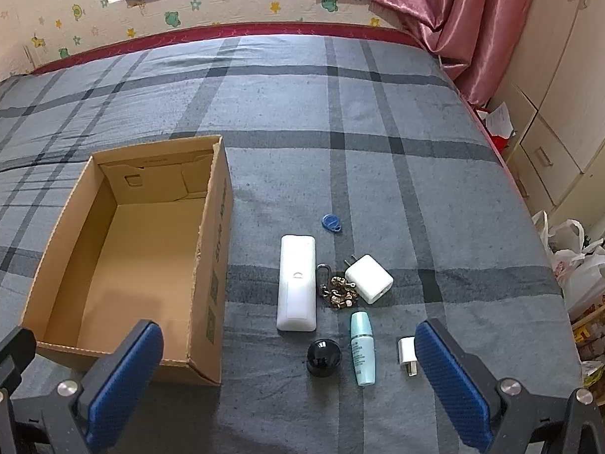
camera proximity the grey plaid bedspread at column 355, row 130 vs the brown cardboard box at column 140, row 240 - The brown cardboard box
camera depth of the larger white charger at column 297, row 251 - 40 cm
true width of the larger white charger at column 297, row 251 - 4 cm
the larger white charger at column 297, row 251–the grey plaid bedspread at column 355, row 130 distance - 31 cm
